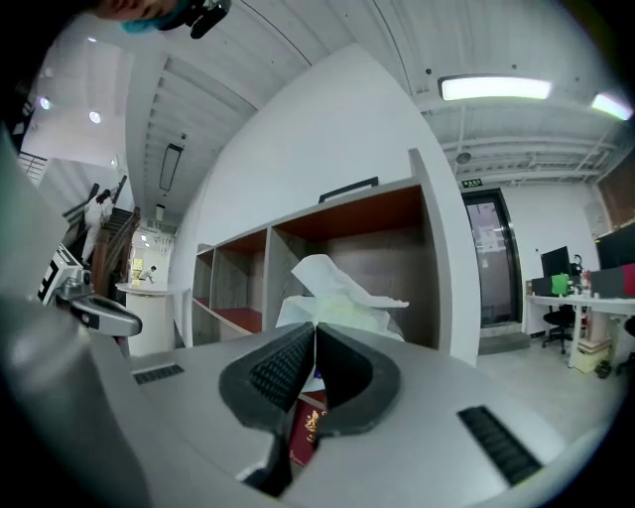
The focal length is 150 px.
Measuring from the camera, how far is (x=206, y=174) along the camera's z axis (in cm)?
189.9

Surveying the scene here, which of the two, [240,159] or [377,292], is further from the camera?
[240,159]

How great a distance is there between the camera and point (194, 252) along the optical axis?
120.1 cm

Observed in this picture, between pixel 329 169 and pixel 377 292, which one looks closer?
pixel 377 292

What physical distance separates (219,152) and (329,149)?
88.86 inches

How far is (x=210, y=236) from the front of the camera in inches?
36.17

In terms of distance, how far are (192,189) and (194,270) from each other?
291.0 centimetres

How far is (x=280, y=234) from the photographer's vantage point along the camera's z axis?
0.941 ft

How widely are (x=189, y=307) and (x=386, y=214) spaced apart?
5.608 ft

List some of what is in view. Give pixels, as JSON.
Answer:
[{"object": "crumpled white wrapper", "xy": [332, 293]}]

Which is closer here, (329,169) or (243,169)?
(329,169)

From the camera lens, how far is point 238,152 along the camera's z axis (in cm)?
100.7

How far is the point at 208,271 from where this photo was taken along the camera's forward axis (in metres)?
0.655

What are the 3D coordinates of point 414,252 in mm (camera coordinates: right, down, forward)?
(171, 2, 239)

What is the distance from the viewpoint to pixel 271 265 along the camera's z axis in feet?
0.856

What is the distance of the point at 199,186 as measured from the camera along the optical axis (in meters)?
2.072

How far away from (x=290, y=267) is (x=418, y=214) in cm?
24.8

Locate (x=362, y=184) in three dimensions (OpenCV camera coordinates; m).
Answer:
(0.101, -0.151, 0.311)
